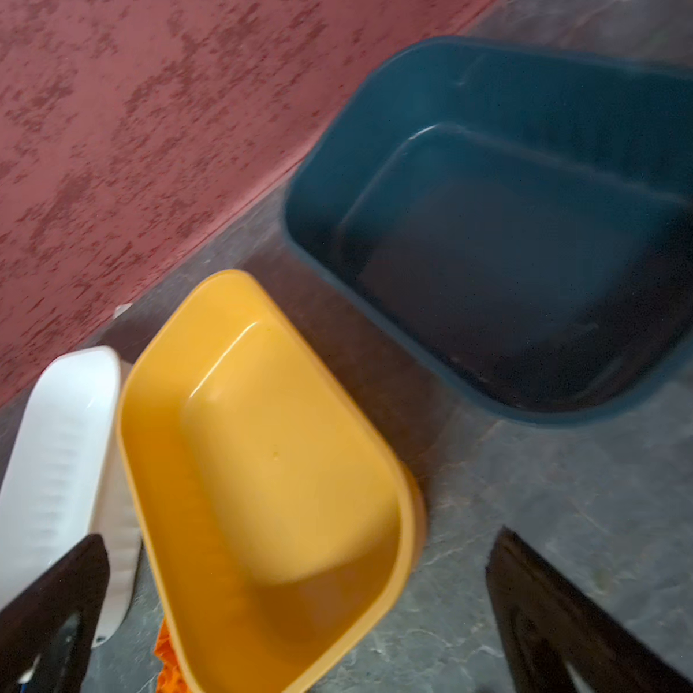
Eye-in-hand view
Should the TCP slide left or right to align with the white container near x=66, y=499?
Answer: Confirmed: left.
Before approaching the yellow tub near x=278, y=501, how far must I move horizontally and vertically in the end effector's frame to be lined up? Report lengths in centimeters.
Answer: Aligning the claw with the yellow tub near x=278, y=501 in the gripper's frame takes 0.8 cm left and 13.9 cm down.
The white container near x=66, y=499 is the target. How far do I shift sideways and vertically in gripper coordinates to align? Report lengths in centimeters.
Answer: The gripper should go 24.3 cm left and 25.2 cm down.
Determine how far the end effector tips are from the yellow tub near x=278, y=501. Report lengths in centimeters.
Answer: Roughly 19.8 cm.
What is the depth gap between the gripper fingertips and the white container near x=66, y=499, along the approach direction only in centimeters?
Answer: 24.6 cm or so.
